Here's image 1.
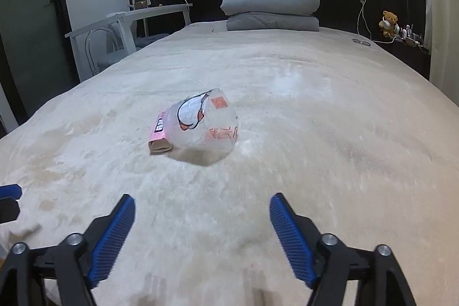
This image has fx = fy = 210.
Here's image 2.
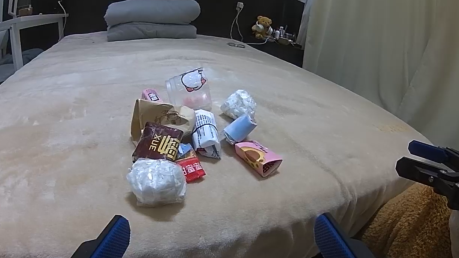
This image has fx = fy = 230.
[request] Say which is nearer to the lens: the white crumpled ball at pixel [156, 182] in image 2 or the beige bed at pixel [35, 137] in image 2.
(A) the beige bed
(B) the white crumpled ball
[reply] (B)
